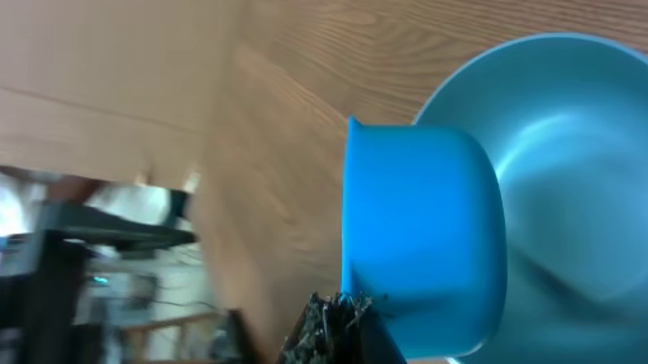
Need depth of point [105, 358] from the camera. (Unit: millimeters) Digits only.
278

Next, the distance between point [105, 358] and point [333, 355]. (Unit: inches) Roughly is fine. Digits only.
10

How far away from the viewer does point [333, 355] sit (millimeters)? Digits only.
69

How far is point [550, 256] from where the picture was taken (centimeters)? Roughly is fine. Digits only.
24

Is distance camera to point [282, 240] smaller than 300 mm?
No.

